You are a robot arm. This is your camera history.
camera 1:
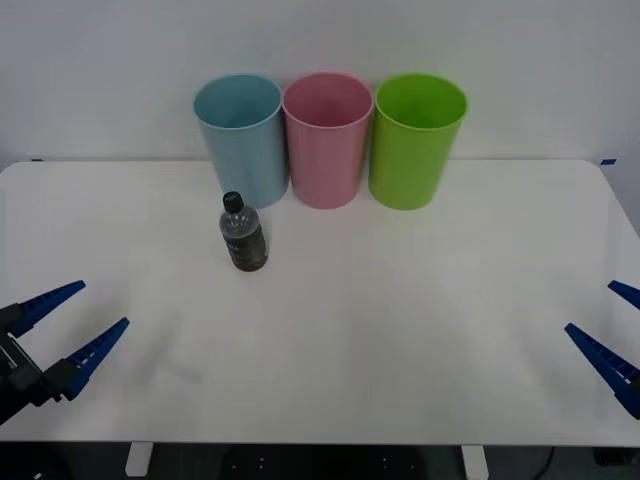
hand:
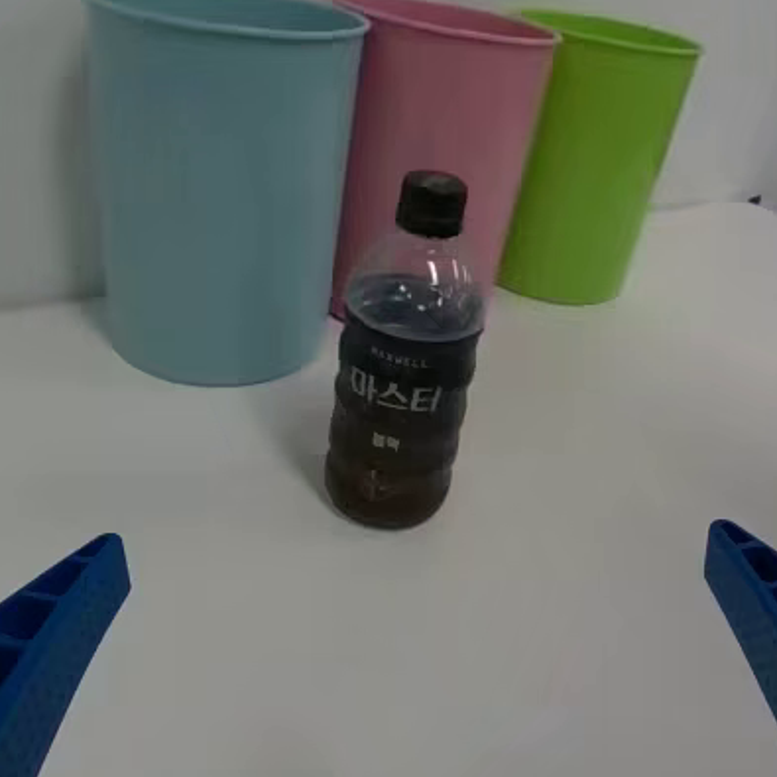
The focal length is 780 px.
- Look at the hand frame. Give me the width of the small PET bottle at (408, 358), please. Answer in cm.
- 6.6 cm.
